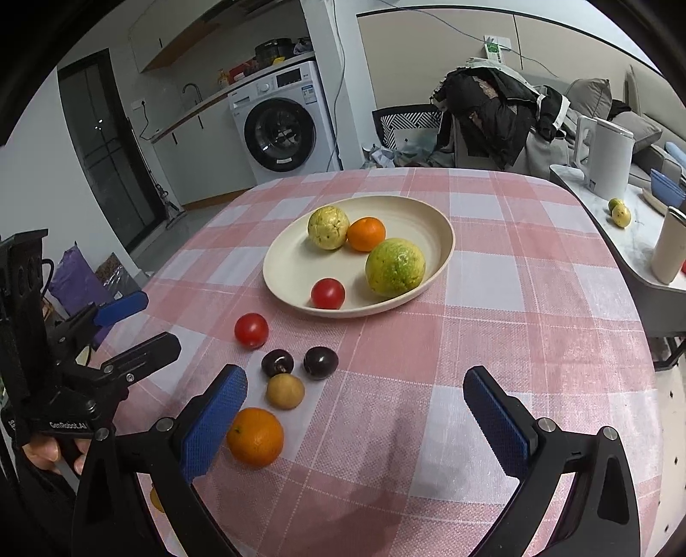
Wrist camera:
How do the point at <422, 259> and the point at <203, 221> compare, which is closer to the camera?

The point at <422, 259>

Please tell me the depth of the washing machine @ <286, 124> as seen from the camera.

47 in

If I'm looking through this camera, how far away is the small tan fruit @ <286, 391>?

6 in

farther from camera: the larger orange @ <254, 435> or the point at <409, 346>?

The point at <409, 346>

